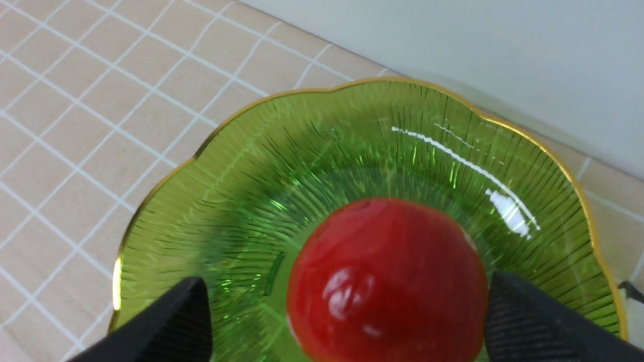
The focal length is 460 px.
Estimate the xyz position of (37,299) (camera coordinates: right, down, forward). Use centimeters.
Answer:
(-15.7, 6.3, 25.3)

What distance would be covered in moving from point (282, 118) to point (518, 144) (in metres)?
0.139

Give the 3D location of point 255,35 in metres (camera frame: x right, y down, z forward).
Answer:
(-0.047, -0.108, 0.329)

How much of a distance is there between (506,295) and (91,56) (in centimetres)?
32.9

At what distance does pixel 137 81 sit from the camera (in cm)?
31.8

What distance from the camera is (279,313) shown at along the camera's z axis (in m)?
0.254

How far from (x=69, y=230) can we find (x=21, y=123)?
93mm

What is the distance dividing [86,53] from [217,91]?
10.7cm

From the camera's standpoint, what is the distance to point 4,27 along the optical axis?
35.0cm

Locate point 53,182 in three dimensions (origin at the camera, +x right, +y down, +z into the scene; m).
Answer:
(-0.167, -0.002, 0.285)

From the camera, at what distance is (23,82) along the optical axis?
324 mm

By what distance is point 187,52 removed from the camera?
327 mm

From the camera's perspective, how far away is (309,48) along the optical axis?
12.68 inches

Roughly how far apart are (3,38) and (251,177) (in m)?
0.233

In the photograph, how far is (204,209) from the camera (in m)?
0.272

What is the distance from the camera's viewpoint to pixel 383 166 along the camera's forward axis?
28.1 centimetres

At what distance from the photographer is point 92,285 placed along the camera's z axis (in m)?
0.255

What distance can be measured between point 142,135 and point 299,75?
111 millimetres
